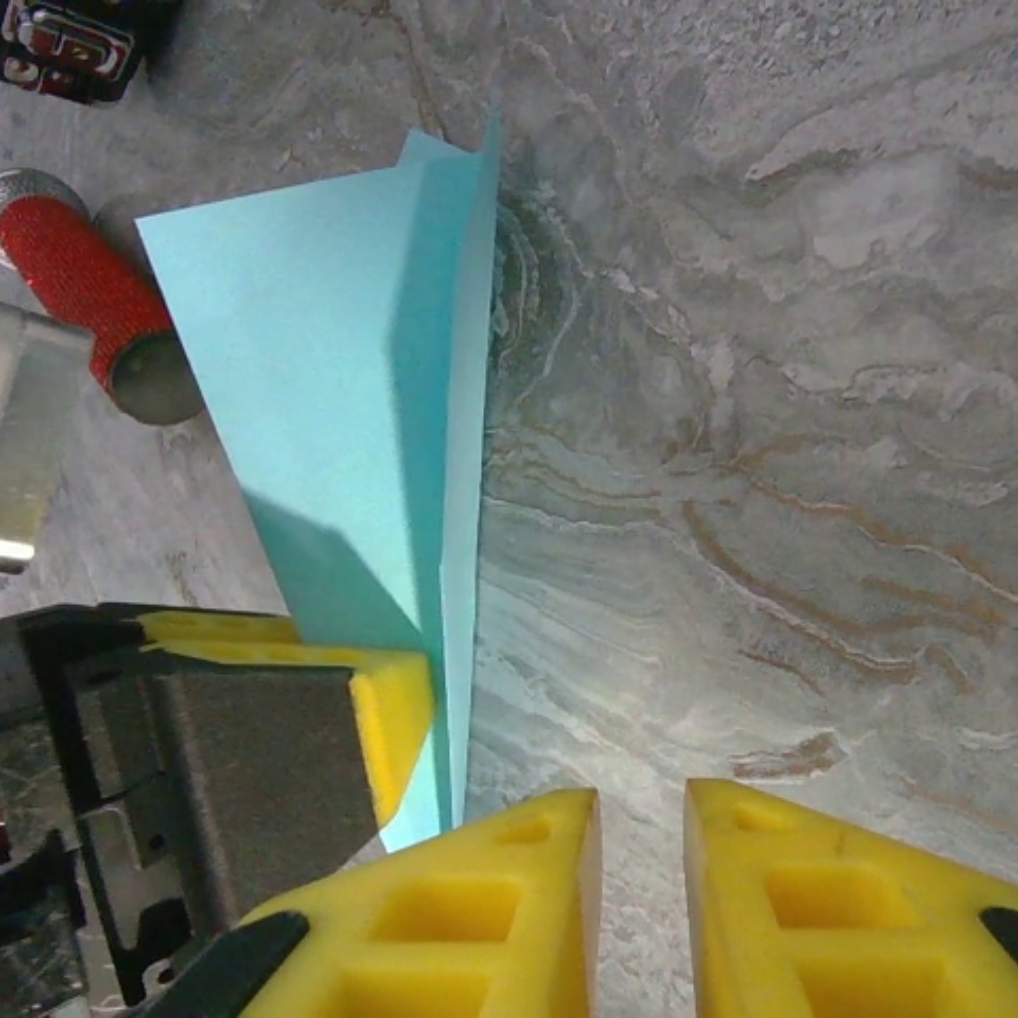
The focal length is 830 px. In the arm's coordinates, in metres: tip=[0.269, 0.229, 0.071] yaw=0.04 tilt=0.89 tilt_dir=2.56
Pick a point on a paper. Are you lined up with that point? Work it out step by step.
Paper: at (327, 302)
Where the gripper would land, going straight down: (887, 733)
Error right in the picture: about -0.109 m
Error up in the picture: about 0.085 m
Picture right, in the arm's axes = (cos(yaw), sin(yaw)) = (cos(0.04), sin(0.04)) = (0.999, 0.040)
Picture up, in the arm's axes = (-sin(yaw), cos(yaw)) = (-0.040, 0.999)
Move = error right * picture right + error up * picture up = -0.109 * (0.999, 0.040) + 0.085 * (-0.040, 0.999) = (-0.112, 0.081) m
Target = tip + move = (0.269, 0.229) + (-0.112, 0.081) = (0.157, 0.310) m
Length of the move = sqrt((-0.112)^2 + 0.081^2) = 0.138 m
Lined up (within 0.02 m)? 0.138 >= 0.02, so no
